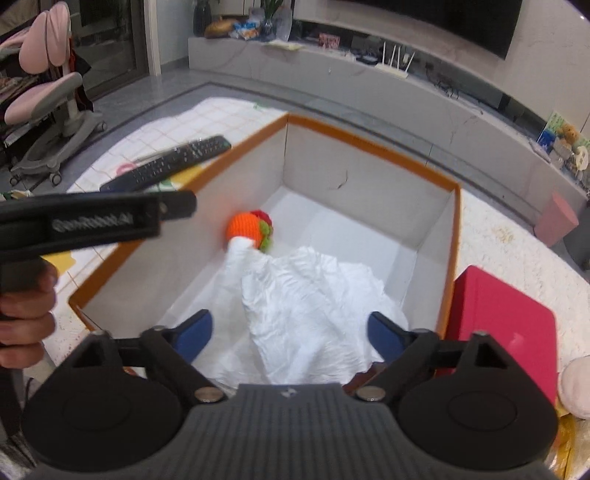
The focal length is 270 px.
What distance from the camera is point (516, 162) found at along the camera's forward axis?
1.101 m

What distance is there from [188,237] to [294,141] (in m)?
0.173

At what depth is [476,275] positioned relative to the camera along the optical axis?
172mm

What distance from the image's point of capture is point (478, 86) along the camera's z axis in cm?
114.7

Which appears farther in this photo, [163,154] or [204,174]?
[163,154]

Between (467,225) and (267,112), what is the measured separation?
44.2 centimetres

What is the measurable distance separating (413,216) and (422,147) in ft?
4.192

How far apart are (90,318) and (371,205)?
30.8cm

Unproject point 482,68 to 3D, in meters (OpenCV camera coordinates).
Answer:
(1.088, -1.035, 1.038)

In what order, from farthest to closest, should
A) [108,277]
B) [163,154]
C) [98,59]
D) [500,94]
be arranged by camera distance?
[98,59]
[500,94]
[163,154]
[108,277]

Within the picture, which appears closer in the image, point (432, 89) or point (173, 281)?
point (173, 281)

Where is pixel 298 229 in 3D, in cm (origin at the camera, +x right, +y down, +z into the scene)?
(0.7, -2.4, 33.4)

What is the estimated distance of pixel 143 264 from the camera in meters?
0.186

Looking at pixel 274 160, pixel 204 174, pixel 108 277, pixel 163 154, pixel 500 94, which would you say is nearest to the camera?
pixel 108 277

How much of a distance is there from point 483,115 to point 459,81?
0.276 meters

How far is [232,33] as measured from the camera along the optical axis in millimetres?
1513

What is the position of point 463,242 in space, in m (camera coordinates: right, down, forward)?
(0.253, -0.010, 0.354)

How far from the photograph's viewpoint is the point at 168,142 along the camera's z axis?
44.2 centimetres

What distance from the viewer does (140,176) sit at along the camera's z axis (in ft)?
1.177

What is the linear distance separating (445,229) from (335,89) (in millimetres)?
1553

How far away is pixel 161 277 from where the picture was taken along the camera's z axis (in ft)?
0.700

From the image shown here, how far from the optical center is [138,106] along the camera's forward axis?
1401 millimetres

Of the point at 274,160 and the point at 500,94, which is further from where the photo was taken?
the point at 500,94
